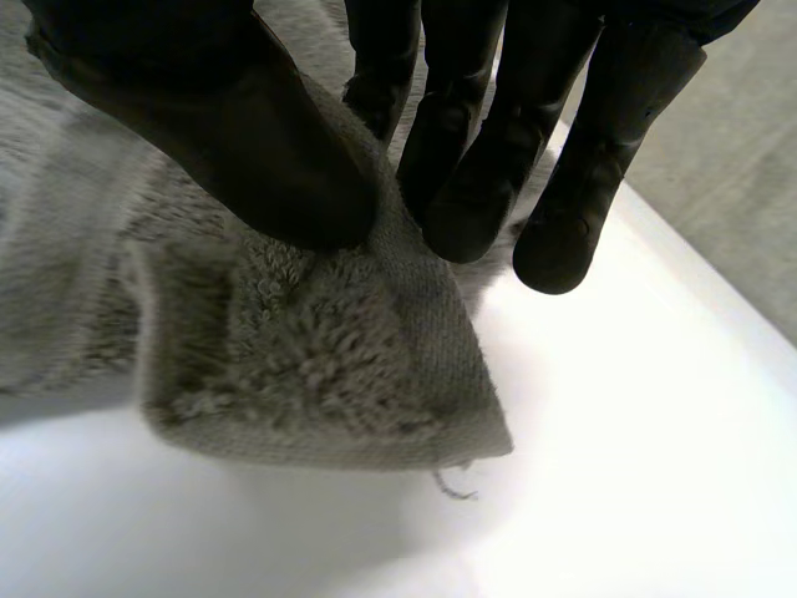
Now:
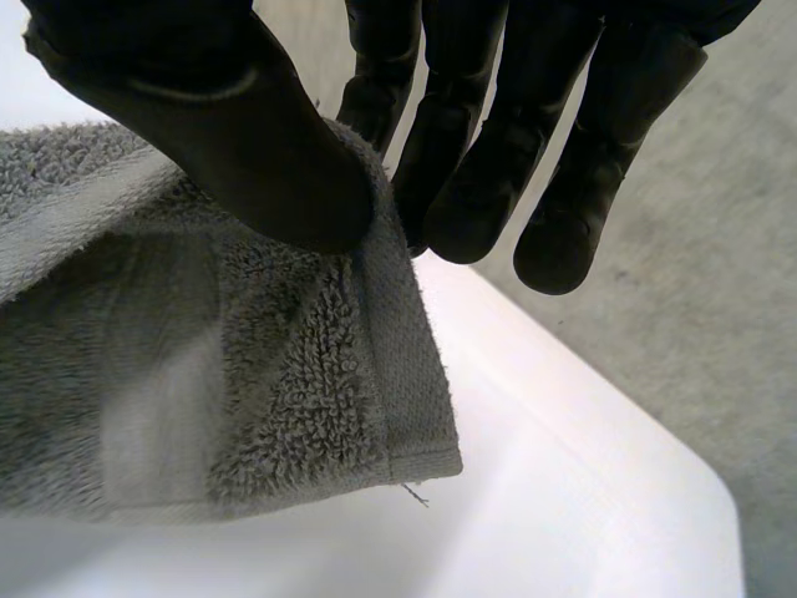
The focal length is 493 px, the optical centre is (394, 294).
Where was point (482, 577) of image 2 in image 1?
out of view
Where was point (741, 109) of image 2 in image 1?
out of view
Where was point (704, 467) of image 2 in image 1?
out of view
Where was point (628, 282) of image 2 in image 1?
out of view
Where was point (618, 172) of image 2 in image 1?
on the gripper
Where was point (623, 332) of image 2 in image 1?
out of view
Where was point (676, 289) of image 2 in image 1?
out of view
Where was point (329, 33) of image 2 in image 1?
[719, 102]
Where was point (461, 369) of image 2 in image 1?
out of view
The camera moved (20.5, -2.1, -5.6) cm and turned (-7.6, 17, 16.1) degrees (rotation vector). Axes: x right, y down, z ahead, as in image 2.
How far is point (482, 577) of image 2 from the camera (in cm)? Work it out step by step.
In image 1: out of view, so can't triangulate
Estimated depth ≈ 29.0 cm
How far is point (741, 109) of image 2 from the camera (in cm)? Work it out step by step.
In image 1: out of view, so can't triangulate
Estimated depth ≈ 45.2 cm
